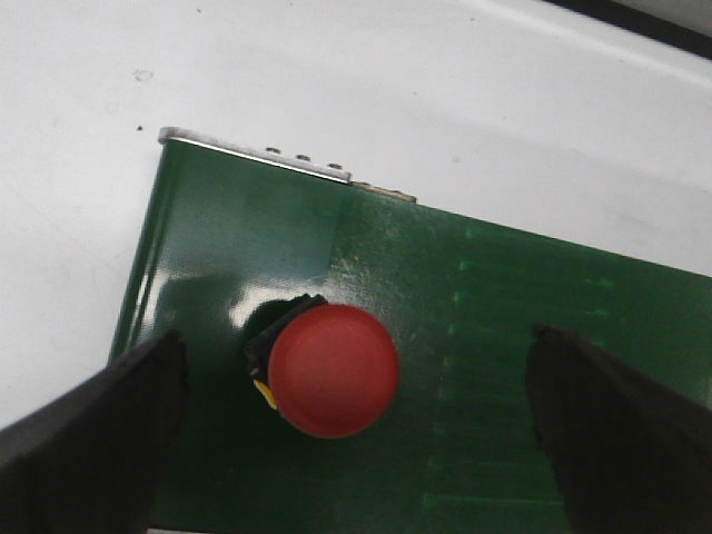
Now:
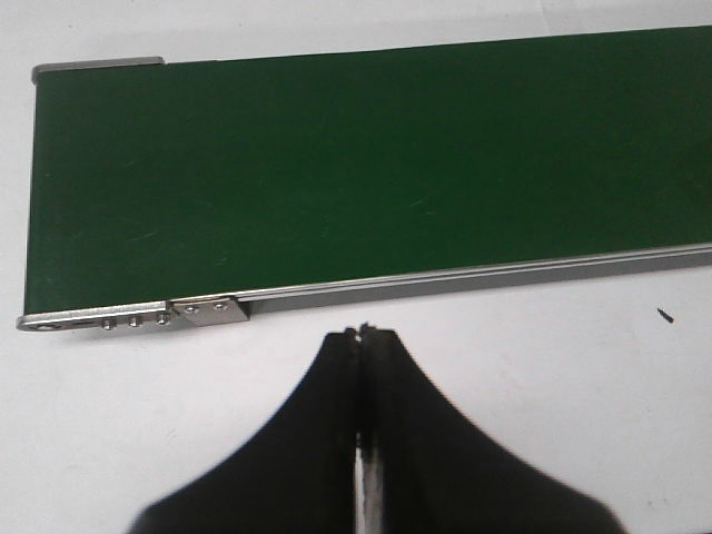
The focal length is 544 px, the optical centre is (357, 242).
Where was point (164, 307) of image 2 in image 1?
out of view
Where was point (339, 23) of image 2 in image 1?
[525, 134]
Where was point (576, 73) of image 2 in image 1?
out of view
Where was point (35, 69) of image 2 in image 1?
[168, 131]
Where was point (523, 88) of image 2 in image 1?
out of view
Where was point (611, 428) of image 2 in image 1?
out of view
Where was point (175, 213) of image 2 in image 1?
hidden
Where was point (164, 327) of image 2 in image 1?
hidden
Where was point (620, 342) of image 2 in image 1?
out of view
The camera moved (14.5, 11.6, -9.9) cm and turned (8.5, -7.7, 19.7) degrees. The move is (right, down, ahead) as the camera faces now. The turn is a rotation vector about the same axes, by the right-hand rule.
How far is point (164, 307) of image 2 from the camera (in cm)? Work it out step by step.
Same point in image 1: out of view, so can't triangulate
Depth ≈ 29.5 cm
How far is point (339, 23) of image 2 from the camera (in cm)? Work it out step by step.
Same point in image 1: (525, 134)
Lens distortion: small
With the camera's turn undone = (525, 134) rotated by (-8.5, 7.7, -19.7) degrees = (568, 148)
Shift in x = 568 - 339 = 229 px
Pixels from centre = 568 - 357 = 211 px
Depth = (focal length * move right - pixels from centre * move ahead) / shift = (544 * 14.5 - 211 * (-9.9)) / 229 = (7888 - (-2088.9)) / 229 = 9976.9 / 229 = 43.6 cm
